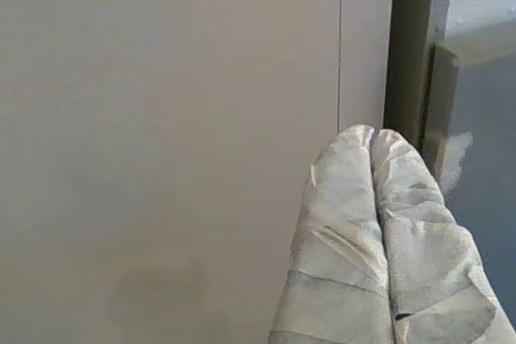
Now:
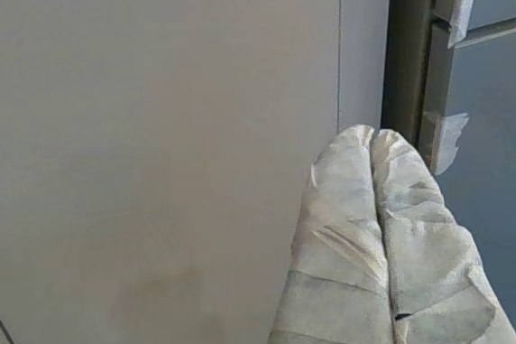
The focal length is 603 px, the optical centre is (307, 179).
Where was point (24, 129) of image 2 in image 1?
[10, 156]
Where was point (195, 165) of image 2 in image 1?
[190, 189]
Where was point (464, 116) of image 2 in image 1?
[467, 136]
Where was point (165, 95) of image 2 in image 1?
[159, 117]
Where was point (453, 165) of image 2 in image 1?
[457, 186]
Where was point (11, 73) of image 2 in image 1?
out of view
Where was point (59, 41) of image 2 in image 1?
[46, 64]
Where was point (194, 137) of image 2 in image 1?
[189, 160]
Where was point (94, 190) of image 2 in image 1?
[84, 216]
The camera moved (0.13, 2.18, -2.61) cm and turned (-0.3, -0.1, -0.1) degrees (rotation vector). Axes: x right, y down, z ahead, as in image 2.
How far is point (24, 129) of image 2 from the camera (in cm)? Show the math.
In image 1: (10, 156)
Lens distortion: small
Without the rotation = (10, 156) rotated by (0.3, 0.1, 0.1) degrees = (11, 152)
Shift in y = 152 − 129 = 23 px
Pixels from centre = 152 − 179 = -27 px
Depth = (focal length × move down − pixels from centre × move ahead) / shift = (603 × 2.18 − (-27) × (-2.61)) / 23 = (1314.54 − 70.47) / 23 = 1244.07 / 23 = 54.1 cm
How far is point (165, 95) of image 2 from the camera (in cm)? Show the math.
In image 1: (159, 117)
Lens distortion: small
Without the rotation = (159, 117) rotated by (0.3, 0.1, 0.1) degrees = (160, 114)
Shift in y = 114 − 95 = 19 px
Pixels from centre = 114 − 179 = -65 px
Depth = (focal length × move down − pixels from centre × move ahead) / shift = (603 × 2.18 − (-65) × (-2.61)) / 19 = (1314.54 − 169.65) / 19 = 1144.89 / 19 = 60.3 cm
